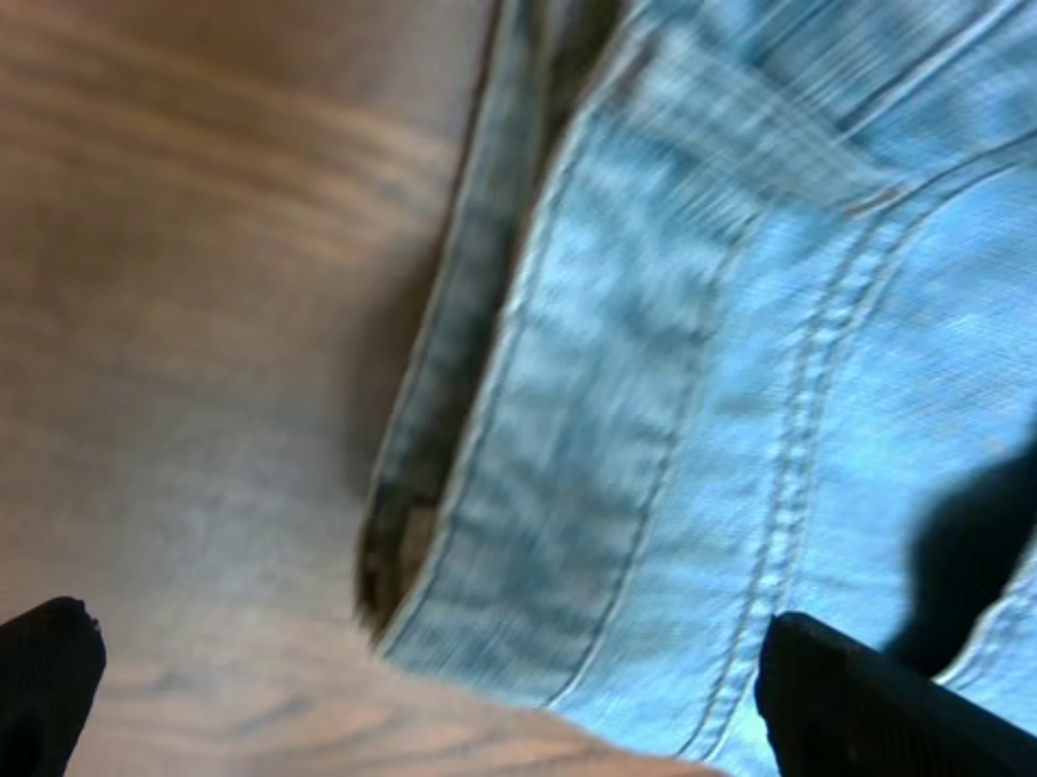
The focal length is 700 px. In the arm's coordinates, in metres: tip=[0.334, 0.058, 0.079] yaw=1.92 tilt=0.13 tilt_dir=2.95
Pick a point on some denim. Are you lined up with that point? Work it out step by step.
Denim: at (757, 411)
Where the gripper would land: (404, 413)
Gap right in the picture ≈ 0.066 m
Gap up in the picture ≈ 0.015 m
Picture right, in the arm's axes = (cos(yaw), sin(yaw)) = (cos(1.92), sin(1.92)) = (-0.342, 0.940)
Picture up, in the arm's axes = (-sin(yaw), cos(yaw)) = (-0.940, -0.342)
Move = gap right · picture right + gap up · picture up = 0.066 · (-0.342, 0.940) + 0.015 · (-0.940, -0.342) = (-0.037, 0.057) m
Goal = tip + move = (0.334, 0.058) + (-0.037, 0.057) = (0.297, 0.115) m
Distance to move = √((-0.037)² + 0.057²) = 0.068 m
Lined up (within 0.02 m)? 0.068 ≥ 0.02, so no
